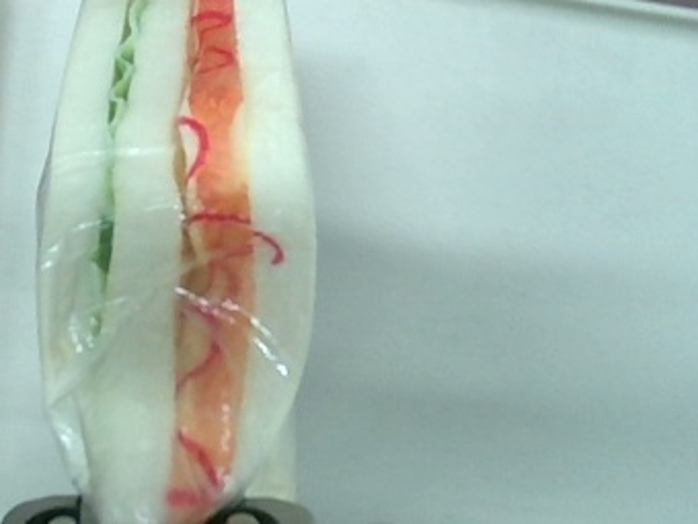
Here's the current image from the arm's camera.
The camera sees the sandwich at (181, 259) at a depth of 5.4 inches.
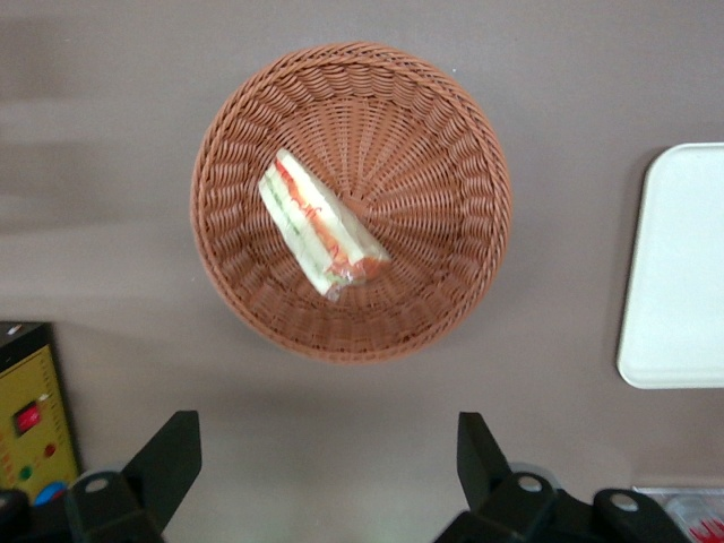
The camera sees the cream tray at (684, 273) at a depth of 18.3 inches.
